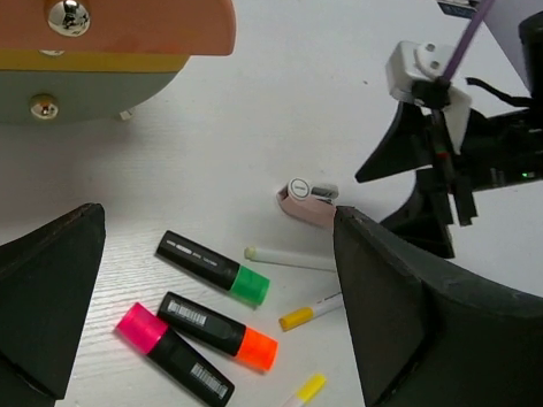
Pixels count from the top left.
Along the approach direction, how far must the gripper still advance to reach the small shiny knob near [69, 18]? Give it in centimeters. -> ~10.9 cm
I need to center on the small shiny knob near [69, 18]. Shift left or right? -> Left
